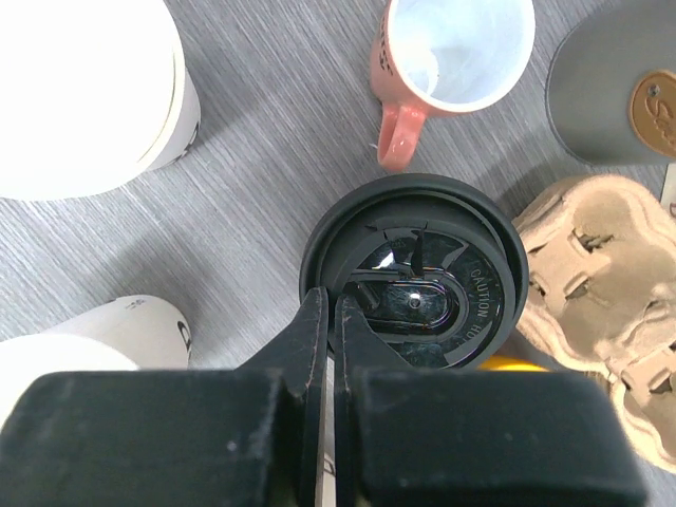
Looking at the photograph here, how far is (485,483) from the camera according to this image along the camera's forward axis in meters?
0.03

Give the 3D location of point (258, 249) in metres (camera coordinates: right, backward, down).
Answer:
(-0.053, -0.272, -0.002)

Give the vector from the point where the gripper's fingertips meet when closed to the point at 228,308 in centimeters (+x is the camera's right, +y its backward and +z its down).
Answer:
(-7.1, -12.6, 1.9)

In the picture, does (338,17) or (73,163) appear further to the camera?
(338,17)

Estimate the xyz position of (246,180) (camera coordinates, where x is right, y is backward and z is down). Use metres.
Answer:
(-0.059, -0.263, -0.046)

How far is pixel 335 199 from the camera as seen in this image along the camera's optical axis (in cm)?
27.3

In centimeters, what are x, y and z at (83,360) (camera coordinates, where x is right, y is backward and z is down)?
(-9.9, -15.8, 4.2)

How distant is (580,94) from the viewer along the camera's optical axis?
252 mm

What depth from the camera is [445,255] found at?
0.461 feet

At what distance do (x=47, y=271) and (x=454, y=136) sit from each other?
0.28 meters

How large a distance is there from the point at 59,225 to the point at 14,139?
0.462 ft

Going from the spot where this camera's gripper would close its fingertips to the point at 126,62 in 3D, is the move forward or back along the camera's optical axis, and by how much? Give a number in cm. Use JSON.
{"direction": "back", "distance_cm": 1.8}

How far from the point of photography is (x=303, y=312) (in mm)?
118

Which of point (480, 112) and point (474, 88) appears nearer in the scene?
point (474, 88)

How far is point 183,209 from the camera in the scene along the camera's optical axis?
0.26 meters

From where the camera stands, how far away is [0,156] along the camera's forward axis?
129mm

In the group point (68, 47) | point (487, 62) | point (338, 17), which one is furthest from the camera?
point (338, 17)

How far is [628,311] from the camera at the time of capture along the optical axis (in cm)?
25.5

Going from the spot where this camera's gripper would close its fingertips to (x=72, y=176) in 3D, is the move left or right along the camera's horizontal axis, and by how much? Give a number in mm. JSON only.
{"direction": "left", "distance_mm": 84}

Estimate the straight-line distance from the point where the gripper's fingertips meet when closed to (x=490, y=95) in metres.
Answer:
0.12

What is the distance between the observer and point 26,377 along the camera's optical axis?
0.15 m

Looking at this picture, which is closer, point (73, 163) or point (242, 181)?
point (73, 163)

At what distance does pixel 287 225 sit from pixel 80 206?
12.7 cm

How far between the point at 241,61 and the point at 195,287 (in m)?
0.14

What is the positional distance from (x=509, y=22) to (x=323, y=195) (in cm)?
14.0

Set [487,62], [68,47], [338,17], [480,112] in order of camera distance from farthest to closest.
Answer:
[480,112]
[338,17]
[487,62]
[68,47]

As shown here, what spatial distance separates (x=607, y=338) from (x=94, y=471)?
0.29 meters
